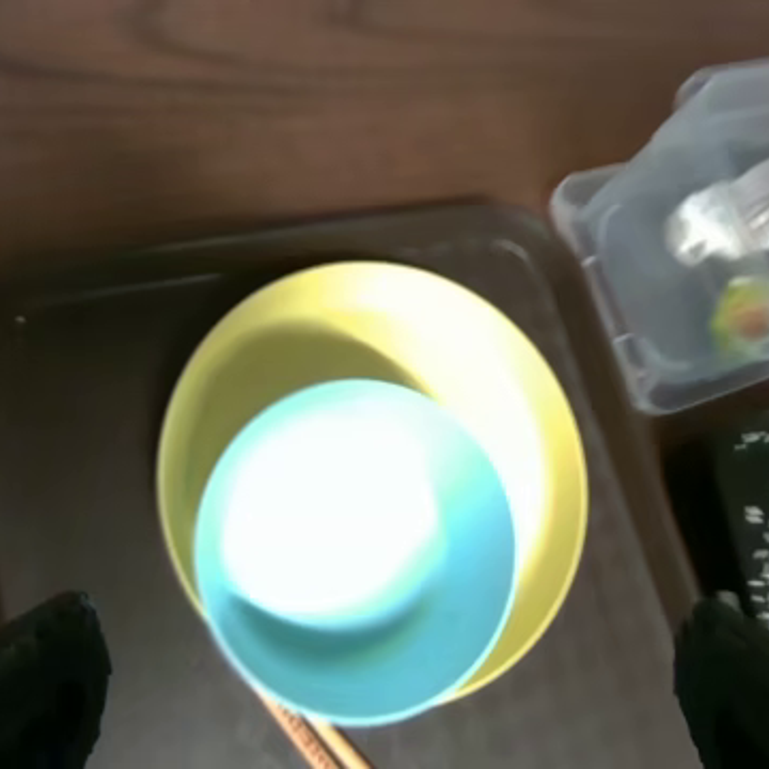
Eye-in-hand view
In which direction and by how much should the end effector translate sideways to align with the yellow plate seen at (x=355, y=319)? 17 millimetres left
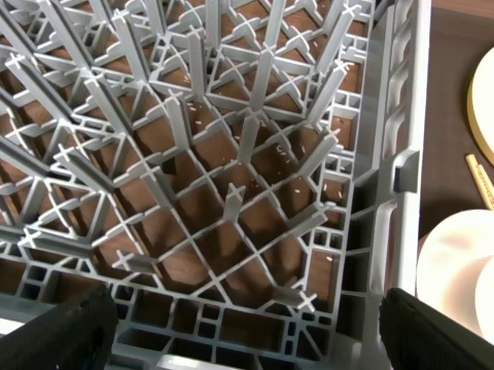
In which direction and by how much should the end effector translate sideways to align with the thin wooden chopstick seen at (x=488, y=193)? 225 millimetres right
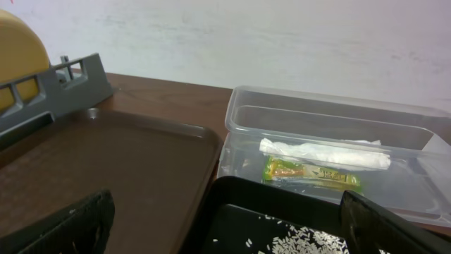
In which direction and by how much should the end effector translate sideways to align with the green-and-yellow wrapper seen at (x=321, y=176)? 133 millimetres right
